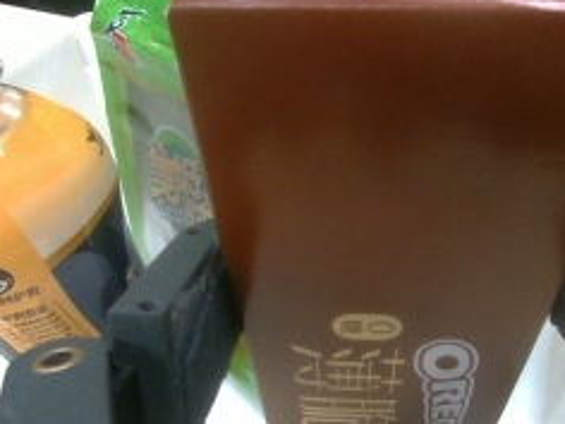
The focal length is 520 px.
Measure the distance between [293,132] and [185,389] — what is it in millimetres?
38

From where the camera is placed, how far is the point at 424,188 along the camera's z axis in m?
0.059

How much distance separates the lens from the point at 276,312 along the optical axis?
0.261 ft

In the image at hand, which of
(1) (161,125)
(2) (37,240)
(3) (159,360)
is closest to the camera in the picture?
(3) (159,360)

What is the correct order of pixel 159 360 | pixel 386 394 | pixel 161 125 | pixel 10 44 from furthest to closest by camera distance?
pixel 10 44 > pixel 161 125 > pixel 386 394 > pixel 159 360

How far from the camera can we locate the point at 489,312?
7.2cm

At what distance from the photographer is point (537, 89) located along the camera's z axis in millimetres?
49

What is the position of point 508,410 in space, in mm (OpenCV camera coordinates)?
(93, 82, 202)

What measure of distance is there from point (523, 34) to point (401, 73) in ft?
0.039

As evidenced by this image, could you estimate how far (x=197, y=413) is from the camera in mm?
76

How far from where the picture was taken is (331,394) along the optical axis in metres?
0.111

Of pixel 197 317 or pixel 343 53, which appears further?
pixel 197 317

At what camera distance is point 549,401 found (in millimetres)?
200

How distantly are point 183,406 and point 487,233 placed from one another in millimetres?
47

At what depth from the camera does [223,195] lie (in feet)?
0.227

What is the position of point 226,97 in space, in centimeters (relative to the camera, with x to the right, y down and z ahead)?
(-0.7, -1.5, 6.8)

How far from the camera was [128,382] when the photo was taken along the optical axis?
68 millimetres

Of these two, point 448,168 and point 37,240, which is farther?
point 37,240

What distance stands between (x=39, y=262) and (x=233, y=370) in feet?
0.370

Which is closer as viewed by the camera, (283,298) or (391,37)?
(391,37)

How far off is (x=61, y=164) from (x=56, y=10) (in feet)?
4.741

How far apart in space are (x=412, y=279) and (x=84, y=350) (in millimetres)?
43

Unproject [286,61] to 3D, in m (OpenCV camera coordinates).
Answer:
(0.001, -0.015, 0.052)
